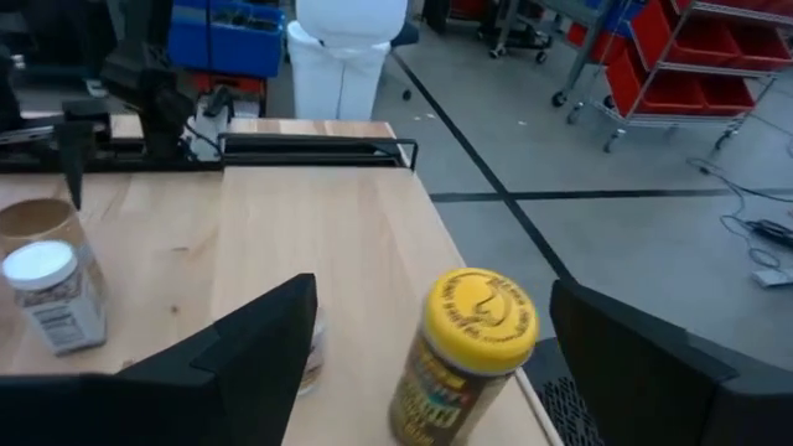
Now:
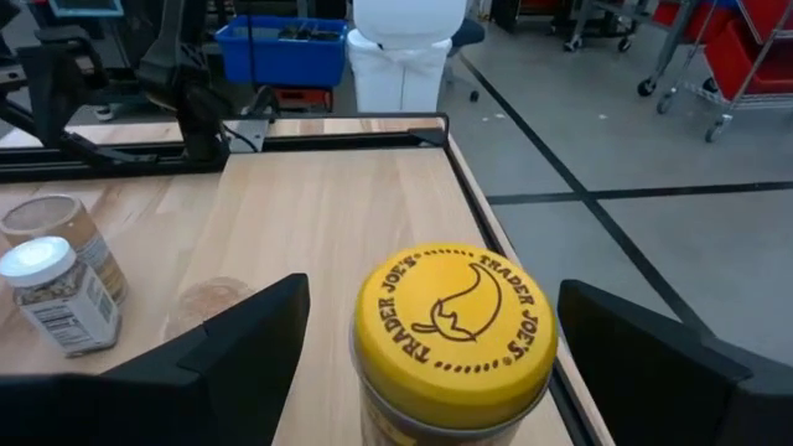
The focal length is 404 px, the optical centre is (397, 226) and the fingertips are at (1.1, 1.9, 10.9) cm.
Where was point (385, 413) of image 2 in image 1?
[449, 367]
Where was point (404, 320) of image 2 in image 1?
[462, 315]
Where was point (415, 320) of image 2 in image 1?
[468, 315]
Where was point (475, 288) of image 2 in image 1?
[494, 296]
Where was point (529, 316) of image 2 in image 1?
[523, 311]
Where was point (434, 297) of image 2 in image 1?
[475, 302]
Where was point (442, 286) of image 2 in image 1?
[477, 295]
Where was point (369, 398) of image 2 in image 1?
[436, 360]
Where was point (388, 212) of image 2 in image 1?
[374, 224]
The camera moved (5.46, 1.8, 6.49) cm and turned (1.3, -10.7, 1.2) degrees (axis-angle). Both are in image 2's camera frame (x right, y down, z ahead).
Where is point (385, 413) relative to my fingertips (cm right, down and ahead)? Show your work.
Same point in image 1: (449, 367)
Lens distortion: small
Corrected for the turn = (449, 367) rotated by (-1.3, 10.7, -1.2) degrees = (533, 382)
Parallax in x = 533 − 385 = 148 px
Pixels from centre = 533 − 397 = 136 px
Depth = (focal length × move right − pixels from centre × move ahead) ÷ parallax = (404 × 5.46 − 136 × 6.49) ÷ 148 = (2205.84 − 882.64) ÷ 148 = 1323.2 ÷ 148 = 8.9 cm
Right of the camera = (x − centre x) × depth ÷ focal length = (385 − 397) × 8.9 ÷ 404 = -0.3 cm
Down from the camera = (y − centre y) × depth ÷ focal length = (413 − 226) × 8.9 ÷ 404 = 4.1 cm
Offset = (right, down, depth) − fingertips = (-0.3, 4.1, 8.9) − (1.1, 1.9, 10.9) = (-1.4, 2.2, -2.0) cm
Is that point where the fingertips would close? maybe
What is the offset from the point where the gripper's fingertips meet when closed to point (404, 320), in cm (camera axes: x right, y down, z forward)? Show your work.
Same point in image 1: (462, 315)
Lens distortion: small
Corrected for the turn = (462, 315) rotated by (-1.3, 10.7, -1.2) degrees = (545, 327)
Parallax in x = 545 − 404 = 141 px
Pixels from centre = 545 − 397 = 148 px
Depth = (focal length × move right − pixels from centre × move ahead) ÷ parallax = (404 × 5.46 − 148 × 6.49) ÷ 141 = (2205.84 − 960.52) ÷ 141 = 1245.32 ÷ 141 = 8.8 cm
Right of the camera = (x − centre x) × depth ÷ focal length = (404 − 397) × 8.8 ÷ 404 = 0.2 cm
Down from the camera = (y − centre y) × depth ÷ focal length = (320 − 226) × 8.8 ÷ 404 = 2.0 cm
Offset = (right, down, depth) − fingertips = (0.2, 2.0, 8.8) − (1.1, 1.9, 10.9) = (-0.9, 0.1, -2.1) cm
Is that point where the fingertips would close? yes
